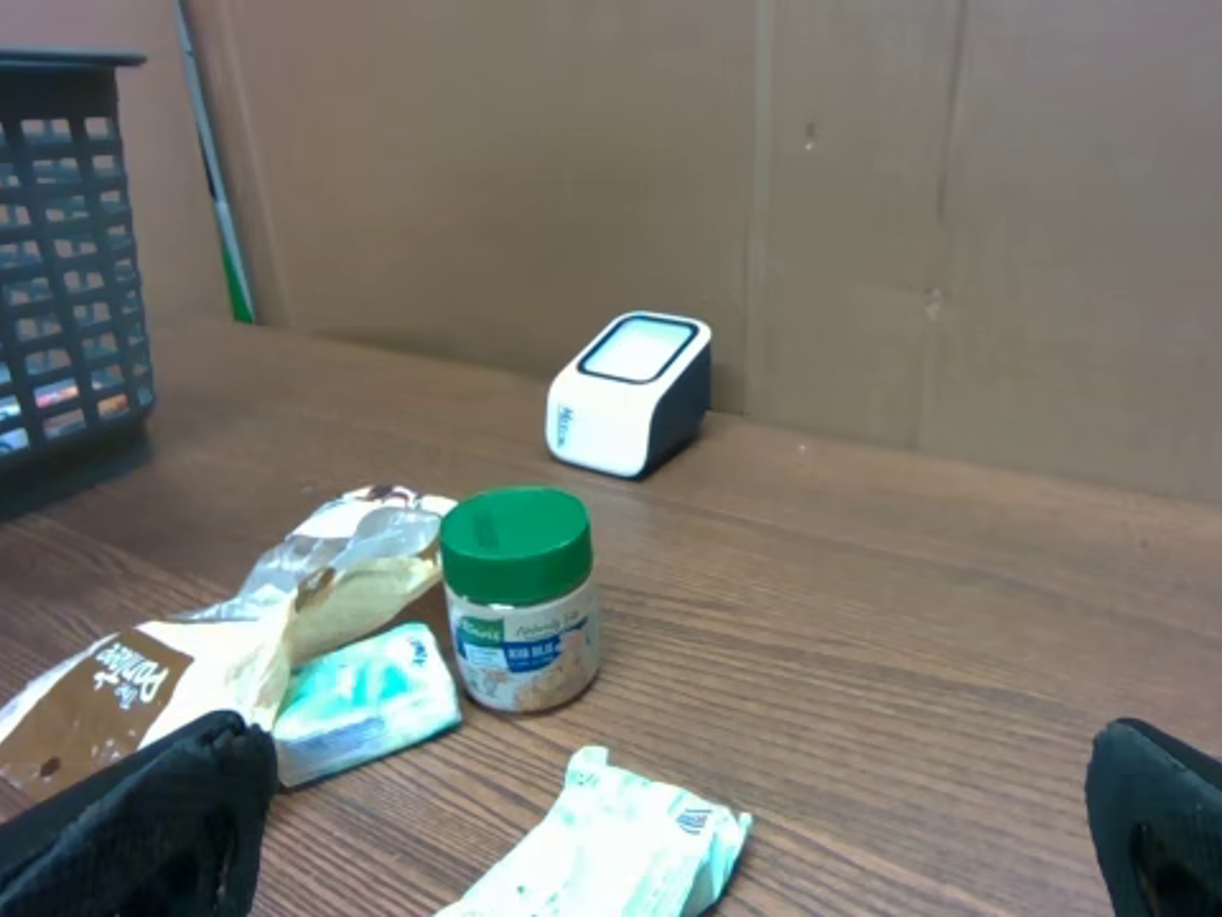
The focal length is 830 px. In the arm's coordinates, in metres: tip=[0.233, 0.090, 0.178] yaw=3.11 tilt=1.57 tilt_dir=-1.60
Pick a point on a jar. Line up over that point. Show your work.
Jar: pixel (518, 559)
Where the gripper would land: below the picture
Gap right in the picture ≈ -0.073 m
Gap up in the picture ≈ 0.218 m
Picture right, in the arm's axes = (cos(yaw), sin(yaw)) = (cos(3.11), sin(3.11)) = (-1.000, 0.032)
Picture up, in the arm's axes = (-sin(yaw), cos(yaw)) = (-0.032, -1.000)
Move = gap right * picture right + gap up * picture up = -0.073 * (-1.000, 0.032) + 0.218 * (-0.032, -1.000) = (0.066, -0.220) m
Target = tip + move = (0.233, 0.090) + (0.066, -0.220) = (0.299, -0.130) m
Length of the move = sqrt(0.066^2 + (-0.220)^2) = 0.230 m
Lined up to begin with (within 0.02 m)? 0.230 >= 0.02, so no
